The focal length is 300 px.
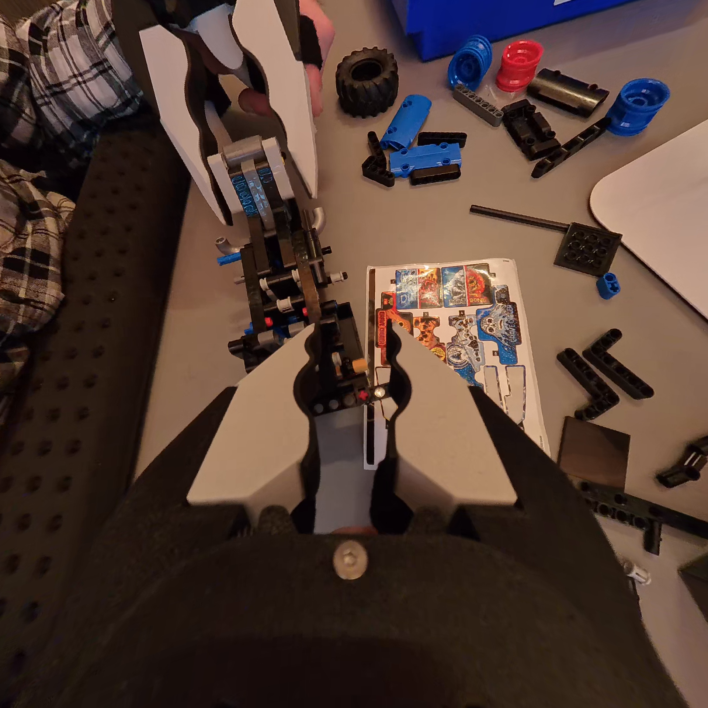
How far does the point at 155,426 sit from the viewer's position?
21.1cm

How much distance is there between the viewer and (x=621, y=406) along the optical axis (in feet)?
0.569

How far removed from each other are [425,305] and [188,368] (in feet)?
0.590

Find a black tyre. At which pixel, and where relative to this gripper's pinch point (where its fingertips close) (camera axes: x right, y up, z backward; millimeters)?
(367, 87), offset (11, 210, -98)

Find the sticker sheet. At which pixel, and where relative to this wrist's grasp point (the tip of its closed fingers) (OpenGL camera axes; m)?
(452,333), offset (0.066, -0.001, -0.050)

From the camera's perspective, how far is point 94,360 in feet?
0.686

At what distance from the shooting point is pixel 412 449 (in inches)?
2.88

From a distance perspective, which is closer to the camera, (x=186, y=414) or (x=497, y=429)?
(x=497, y=429)

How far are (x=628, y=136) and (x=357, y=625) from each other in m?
0.349

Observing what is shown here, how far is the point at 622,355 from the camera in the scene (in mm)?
182

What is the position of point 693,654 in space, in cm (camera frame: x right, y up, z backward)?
(15.8, -13.9, -13.8)

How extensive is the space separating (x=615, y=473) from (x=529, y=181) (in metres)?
0.210

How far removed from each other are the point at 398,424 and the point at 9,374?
288mm

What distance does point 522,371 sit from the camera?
0.187 metres

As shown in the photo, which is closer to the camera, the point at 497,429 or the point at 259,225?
the point at 497,429

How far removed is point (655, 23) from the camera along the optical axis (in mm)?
259

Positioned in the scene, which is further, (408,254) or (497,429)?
(408,254)

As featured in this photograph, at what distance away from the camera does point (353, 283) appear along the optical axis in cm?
22.4

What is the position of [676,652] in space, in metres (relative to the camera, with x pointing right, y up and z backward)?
(0.151, -0.140, -0.139)
